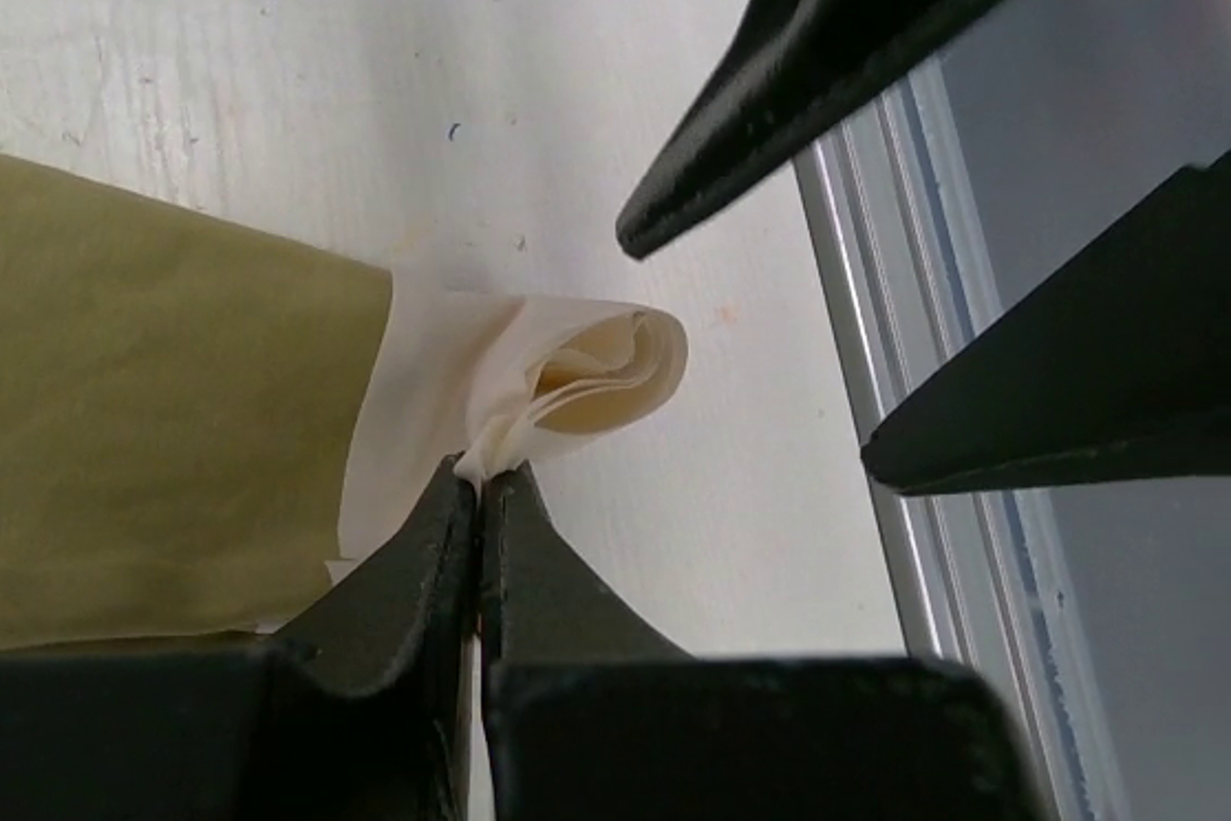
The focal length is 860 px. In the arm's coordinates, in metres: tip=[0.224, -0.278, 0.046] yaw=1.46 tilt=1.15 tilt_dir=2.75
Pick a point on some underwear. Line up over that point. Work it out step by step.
Underwear: at (84, 385)
Spot straight below the gripper: (399, 477)
Gap right in the picture ≈ -0.063 m
Gap up in the picture ≈ 0.012 m
Picture right, in the arm's axes = (cos(yaw), sin(yaw)) = (cos(1.46), sin(1.46)) = (0.111, 0.994)
Picture up, in the arm's axes = (-sin(yaw), cos(yaw)) = (-0.994, 0.111)
Move = gap right * picture right + gap up * picture up = -0.063 * (0.111, 0.994) + 0.012 * (-0.994, 0.111) = (-0.019, -0.061) m
New position = tip + move = (0.224, -0.278) + (-0.019, -0.061) = (0.205, -0.339) m
Length of the move = sqrt((-0.019)^2 + (-0.061)^2) = 0.064 m
Lined up already (within 0.02 m)? 0.064 >= 0.02, so no
